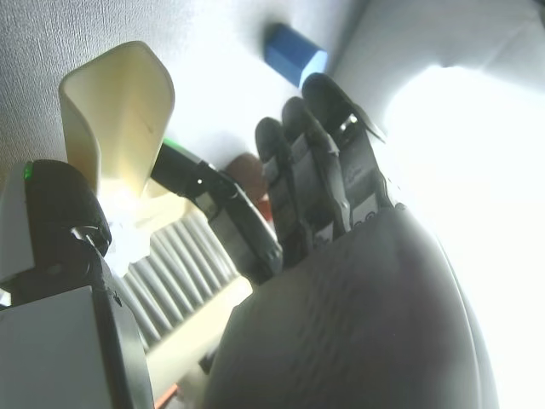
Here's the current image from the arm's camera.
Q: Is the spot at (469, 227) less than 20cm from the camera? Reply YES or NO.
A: NO
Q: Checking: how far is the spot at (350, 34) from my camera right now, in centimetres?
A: 30cm
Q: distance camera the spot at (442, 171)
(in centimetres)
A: 33cm
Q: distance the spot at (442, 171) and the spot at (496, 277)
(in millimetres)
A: 190mm
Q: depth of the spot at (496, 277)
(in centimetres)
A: 40cm
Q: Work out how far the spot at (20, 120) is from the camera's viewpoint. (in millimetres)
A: 109mm
